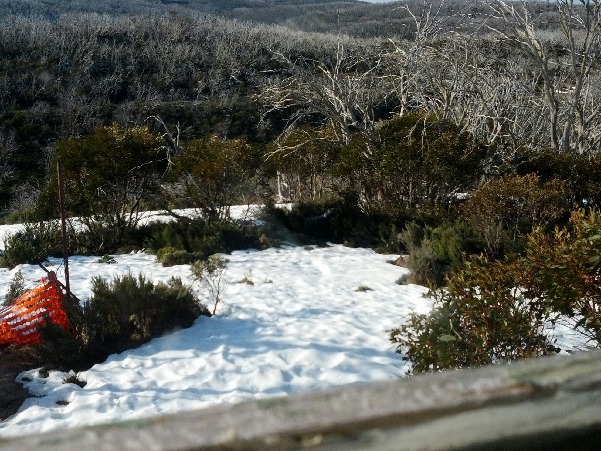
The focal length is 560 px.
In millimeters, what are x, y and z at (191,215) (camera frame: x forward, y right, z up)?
(10394, -2048, 181)

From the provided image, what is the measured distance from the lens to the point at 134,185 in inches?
400

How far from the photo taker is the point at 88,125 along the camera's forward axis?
26852mm

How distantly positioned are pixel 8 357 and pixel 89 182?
215 inches

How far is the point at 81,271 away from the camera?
7.95 metres

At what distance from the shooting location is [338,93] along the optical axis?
11.0 metres

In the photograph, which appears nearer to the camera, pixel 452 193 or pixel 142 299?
pixel 142 299

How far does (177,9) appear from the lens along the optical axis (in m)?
48.5

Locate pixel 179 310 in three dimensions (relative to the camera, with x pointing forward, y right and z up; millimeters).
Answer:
(5278, -1150, -805)

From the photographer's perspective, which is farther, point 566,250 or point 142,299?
point 142,299

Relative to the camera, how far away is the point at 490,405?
0.70 metres

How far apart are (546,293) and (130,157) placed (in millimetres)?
8066

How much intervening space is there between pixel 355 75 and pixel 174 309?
9.01 m

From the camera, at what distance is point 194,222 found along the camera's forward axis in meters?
9.84

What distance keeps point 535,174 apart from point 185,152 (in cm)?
602

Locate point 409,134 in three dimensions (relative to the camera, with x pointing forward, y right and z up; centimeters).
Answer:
(972, 190, 159)

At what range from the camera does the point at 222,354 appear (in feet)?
15.0

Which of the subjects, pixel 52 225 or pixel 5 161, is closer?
pixel 52 225

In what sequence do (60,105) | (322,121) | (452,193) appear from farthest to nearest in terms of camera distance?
(60,105), (322,121), (452,193)

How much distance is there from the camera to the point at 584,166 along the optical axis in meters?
8.99

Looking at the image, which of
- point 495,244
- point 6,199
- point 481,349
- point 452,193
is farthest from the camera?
point 6,199

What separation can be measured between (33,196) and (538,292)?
19209 millimetres

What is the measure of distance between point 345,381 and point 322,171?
831 centimetres
